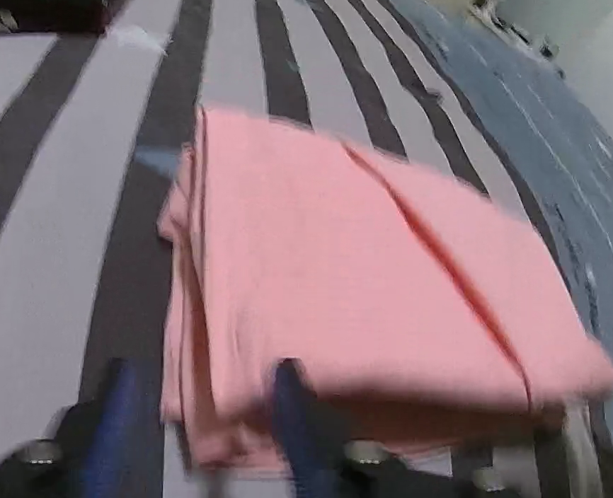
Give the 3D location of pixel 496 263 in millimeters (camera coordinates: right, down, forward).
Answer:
(125, 9, 266)

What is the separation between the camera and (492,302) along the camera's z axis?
23.6cm

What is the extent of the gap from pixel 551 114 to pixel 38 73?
1.039m

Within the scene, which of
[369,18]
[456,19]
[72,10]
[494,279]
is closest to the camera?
[494,279]

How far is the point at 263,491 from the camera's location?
17.4cm

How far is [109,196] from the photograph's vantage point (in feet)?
0.778

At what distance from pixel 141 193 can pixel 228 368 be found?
0.459 ft

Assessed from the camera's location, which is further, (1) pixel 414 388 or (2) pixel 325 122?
(2) pixel 325 122

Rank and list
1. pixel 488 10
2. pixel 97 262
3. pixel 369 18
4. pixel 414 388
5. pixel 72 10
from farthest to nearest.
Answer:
pixel 488 10 > pixel 369 18 > pixel 72 10 > pixel 97 262 > pixel 414 388

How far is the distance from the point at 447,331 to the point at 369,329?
0.151 feet

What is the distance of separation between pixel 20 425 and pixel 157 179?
17.0 cm

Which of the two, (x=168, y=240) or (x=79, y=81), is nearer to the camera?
(x=168, y=240)

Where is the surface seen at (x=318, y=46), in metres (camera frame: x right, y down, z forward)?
(0.025, -0.253, 0.508)

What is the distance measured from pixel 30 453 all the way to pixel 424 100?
561 millimetres

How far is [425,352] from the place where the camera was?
19.1 cm

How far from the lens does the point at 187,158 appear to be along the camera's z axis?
0.274 m

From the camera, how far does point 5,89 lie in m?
0.256

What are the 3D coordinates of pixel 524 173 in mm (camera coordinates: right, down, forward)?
(299, -98, 531)

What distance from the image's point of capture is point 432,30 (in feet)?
2.796

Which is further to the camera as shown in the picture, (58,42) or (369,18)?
(369,18)

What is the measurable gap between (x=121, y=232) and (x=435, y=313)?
17.3 cm

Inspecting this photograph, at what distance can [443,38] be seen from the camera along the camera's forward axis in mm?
842

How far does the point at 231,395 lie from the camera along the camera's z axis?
0.151 m
